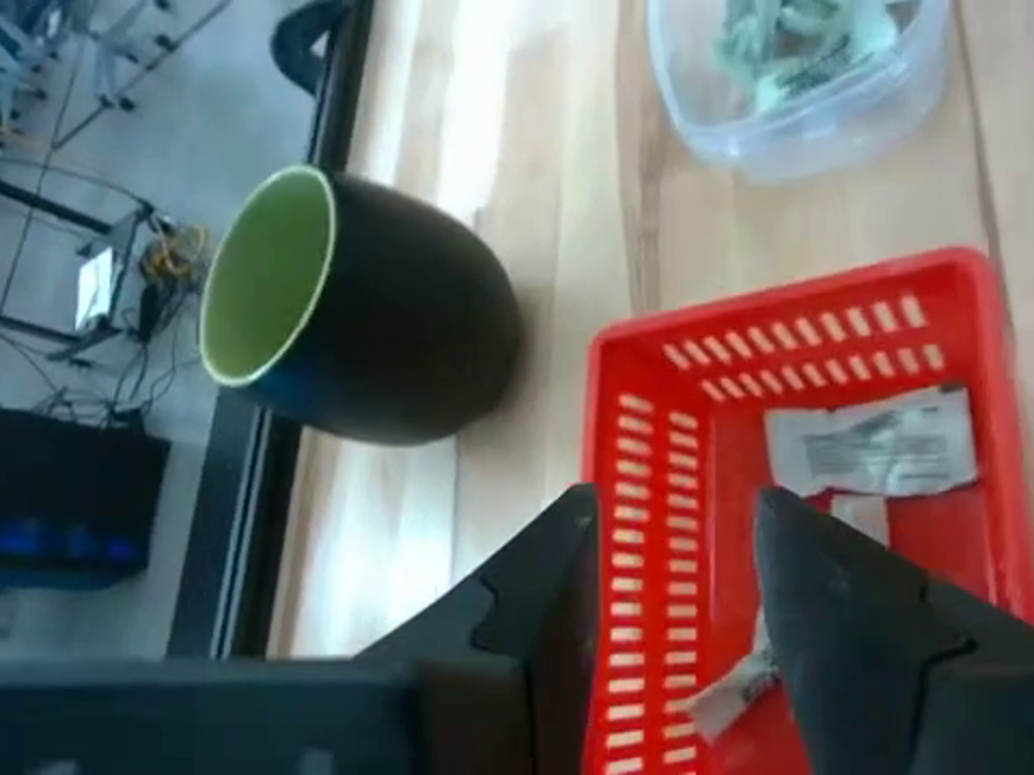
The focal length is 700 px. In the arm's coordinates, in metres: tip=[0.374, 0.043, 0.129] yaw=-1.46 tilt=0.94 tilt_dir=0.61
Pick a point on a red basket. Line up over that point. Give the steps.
Red basket: at (851, 336)
Spot straight below the gripper: (883, 609)
Gap right in the picture ≈ 0.013 m (measured parallel to the ground, though from here the point appears left of the landing spot)
Gap up in the picture ≈ 0.068 m
Picture right, in the arm's axes = (cos(yaw), sin(yaw)) = (cos(-1.46), sin(-1.46)) = (0.111, -0.994)
Picture up, in the arm's axes = (-sin(yaw), cos(yaw)) = (0.994, 0.111)
Move = gap right * picture right + gap up * picture up = 0.013 * (0.111, -0.994) + 0.068 * (0.994, 0.111) = (0.069, -0.005) m
Target = tip + move = (0.374, 0.043) + (0.069, -0.005) = (0.443, 0.038) m
Distance to move = sqrt(0.069^2 + (-0.005)^2) = 0.069 m
Lined up before moving (within 0.02 m)? 0.069 >= 0.02, so no
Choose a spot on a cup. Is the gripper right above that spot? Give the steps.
Cup: at (358, 332)
Spot straight below the gripper: (883, 609)
Gap right in the picture ≈ -0.136 m
Gap up in the picture ≈ 0.092 m
Picture right, in the arm's axes = (cos(yaw), sin(yaw)) = (cos(-1.46), sin(-1.46)) = (0.111, -0.994)
Picture up, in the arm's axes = (-sin(yaw), cos(yaw)) = (0.994, 0.111)
Move = gap right * picture right + gap up * picture up = -0.136 * (0.111, -0.994) + 0.092 * (0.994, 0.111) = (0.076, 0.145) m
Target = tip + move = (0.374, 0.043) + (0.076, 0.145) = (0.450, 0.188) m
Distance to move = sqrt(0.076^2 + 0.145^2) = 0.164 m
Lined up (within 0.02 m)? 0.164 >= 0.02, so no
